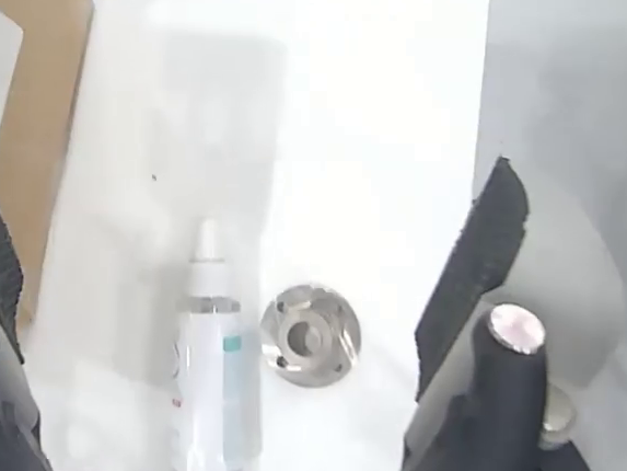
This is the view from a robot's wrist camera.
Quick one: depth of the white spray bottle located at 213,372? 27.5 cm
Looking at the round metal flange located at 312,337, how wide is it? 5.0 cm
